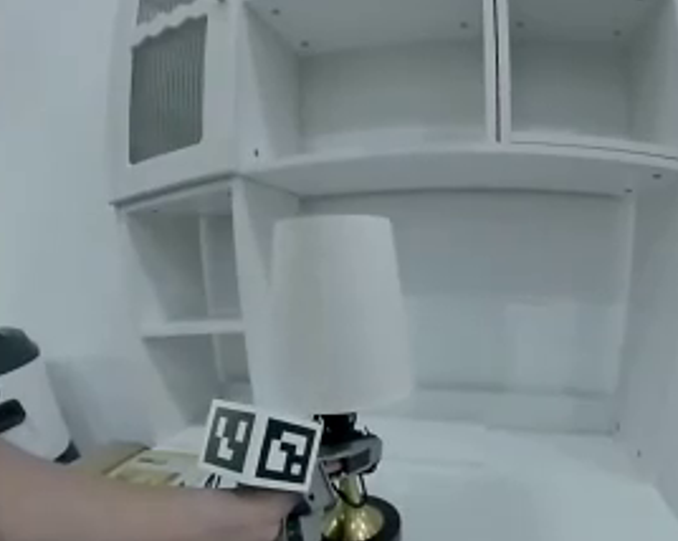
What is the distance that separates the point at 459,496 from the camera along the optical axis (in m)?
0.482

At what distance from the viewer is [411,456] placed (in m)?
0.630

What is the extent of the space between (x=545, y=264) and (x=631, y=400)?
32.9 centimetres

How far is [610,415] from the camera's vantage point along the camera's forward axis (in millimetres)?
646

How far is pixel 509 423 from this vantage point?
728 millimetres

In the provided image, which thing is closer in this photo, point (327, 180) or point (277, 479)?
point (277, 479)

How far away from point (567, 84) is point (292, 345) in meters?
0.763

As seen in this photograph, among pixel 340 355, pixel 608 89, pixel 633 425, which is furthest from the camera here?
pixel 608 89

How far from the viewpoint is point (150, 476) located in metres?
0.577

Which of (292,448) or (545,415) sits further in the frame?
(545,415)

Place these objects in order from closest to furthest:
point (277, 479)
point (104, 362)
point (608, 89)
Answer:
point (277, 479) < point (608, 89) < point (104, 362)

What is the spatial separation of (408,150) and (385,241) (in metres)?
0.265

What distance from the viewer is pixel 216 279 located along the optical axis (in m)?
0.974

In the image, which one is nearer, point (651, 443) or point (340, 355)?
point (340, 355)

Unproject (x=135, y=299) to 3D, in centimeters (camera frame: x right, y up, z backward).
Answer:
(-41.8, -4.0, -78.0)

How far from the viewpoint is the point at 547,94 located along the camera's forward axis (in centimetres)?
72.9

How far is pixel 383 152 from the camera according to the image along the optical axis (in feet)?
1.959

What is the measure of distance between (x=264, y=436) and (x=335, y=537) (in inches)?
8.45

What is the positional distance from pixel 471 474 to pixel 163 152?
31.22 inches

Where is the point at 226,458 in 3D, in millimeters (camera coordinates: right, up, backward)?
(-100, -150, -293)

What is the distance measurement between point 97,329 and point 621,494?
55.74 inches

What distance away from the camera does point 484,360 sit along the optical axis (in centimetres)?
76.7

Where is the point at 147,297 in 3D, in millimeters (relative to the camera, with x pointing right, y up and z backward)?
(-403, -38, -808)
